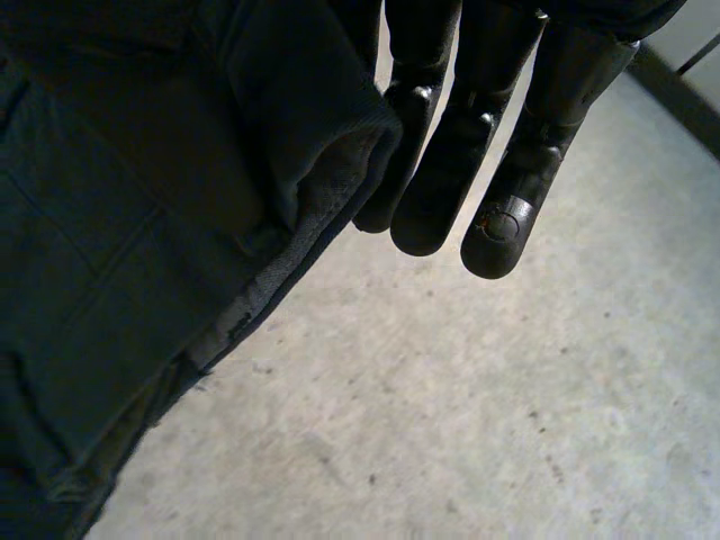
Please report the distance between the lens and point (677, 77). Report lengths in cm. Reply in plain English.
Point (677, 77) has a depth from the camera of 108.2 cm.
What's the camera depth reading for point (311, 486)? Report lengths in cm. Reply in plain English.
The photo places point (311, 486) at a depth of 51.5 cm.
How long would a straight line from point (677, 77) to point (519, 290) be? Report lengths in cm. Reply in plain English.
Point (519, 290) lies at a distance from point (677, 77) of about 80.6 cm.
